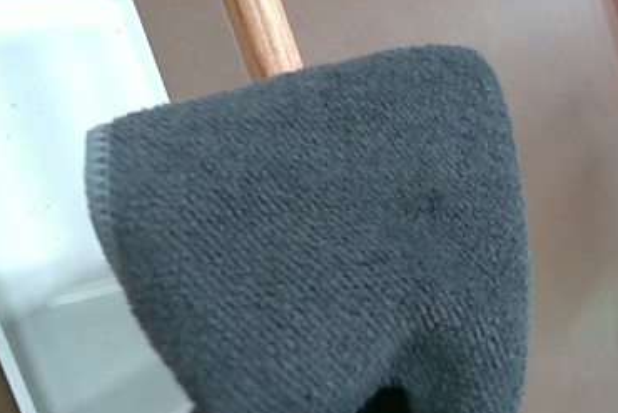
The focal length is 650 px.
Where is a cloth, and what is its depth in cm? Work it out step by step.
Position in the image: (313, 233)
Edge pixels: (138, 319), (527, 254)
Apparent span = √((527 - 138)² + (319 - 254)²) = 394 px
Real span ≈ 8.0 cm
Depth = focal length × real span / apparent span = 650 × 8.0 / 394 = 13.2 cm
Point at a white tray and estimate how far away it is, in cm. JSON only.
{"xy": [4, 69], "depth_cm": 24.3}
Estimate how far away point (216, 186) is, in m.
0.124
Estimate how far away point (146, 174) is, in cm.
12.1
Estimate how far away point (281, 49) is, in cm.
17.0
